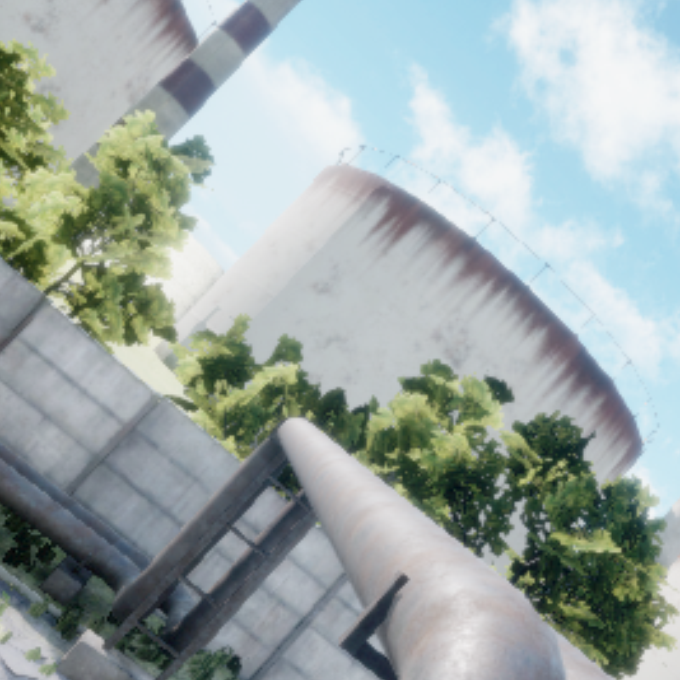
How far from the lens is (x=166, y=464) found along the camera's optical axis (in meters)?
18.3

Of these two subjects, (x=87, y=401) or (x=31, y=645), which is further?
(x=87, y=401)

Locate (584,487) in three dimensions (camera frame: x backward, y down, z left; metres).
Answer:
(-20.27, 3.94, -6.43)

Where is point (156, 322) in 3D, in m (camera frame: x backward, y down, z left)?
(-21.14, -0.23, 4.33)

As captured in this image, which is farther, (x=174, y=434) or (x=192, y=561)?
(x=174, y=434)

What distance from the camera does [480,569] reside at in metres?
3.11

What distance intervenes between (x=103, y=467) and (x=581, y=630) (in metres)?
12.3

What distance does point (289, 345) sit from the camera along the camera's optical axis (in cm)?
2199

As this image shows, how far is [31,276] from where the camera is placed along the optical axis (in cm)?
2017

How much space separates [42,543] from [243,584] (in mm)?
5587

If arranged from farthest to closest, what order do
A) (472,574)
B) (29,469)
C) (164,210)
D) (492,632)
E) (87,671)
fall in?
(164,210)
(29,469)
(87,671)
(472,574)
(492,632)

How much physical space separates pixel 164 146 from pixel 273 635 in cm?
1177

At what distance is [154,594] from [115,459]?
5611 mm

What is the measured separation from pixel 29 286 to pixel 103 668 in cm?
861

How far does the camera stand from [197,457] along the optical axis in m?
18.4

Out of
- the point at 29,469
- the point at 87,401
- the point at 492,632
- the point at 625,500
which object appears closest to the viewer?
the point at 492,632

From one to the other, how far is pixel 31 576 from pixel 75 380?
4360 millimetres

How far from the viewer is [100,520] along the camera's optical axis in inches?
647

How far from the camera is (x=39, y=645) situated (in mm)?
12867

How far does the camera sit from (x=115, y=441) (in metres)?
18.1

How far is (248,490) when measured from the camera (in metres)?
13.3

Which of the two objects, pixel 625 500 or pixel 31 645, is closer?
pixel 31 645

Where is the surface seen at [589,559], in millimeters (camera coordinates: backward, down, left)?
(-19163, 5546, -6266)
